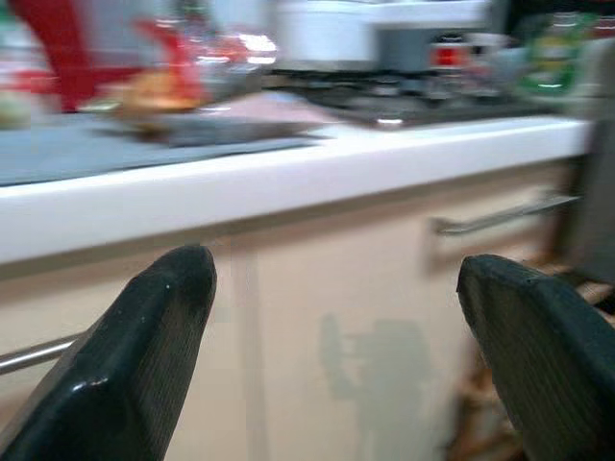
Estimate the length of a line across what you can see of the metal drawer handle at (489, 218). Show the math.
Physical size ≈ 14.4 cm
Edge pixels: (434, 229), (576, 201)
Apparent size = sqrt((576 - 434)^2 + (229 - 201)^2) = 145 px
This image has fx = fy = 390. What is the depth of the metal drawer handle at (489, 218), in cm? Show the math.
Distance = focal length * physical size / apparent size = 390 * 14.4 / 145 = 38.7 cm
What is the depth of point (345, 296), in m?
0.398
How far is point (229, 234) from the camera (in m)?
0.306
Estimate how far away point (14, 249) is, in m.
0.238
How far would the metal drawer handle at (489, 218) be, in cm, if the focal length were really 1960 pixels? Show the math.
Distance = focal length * physical size / apparent size = 1960 * 14.4 / 145 = 194.6 cm
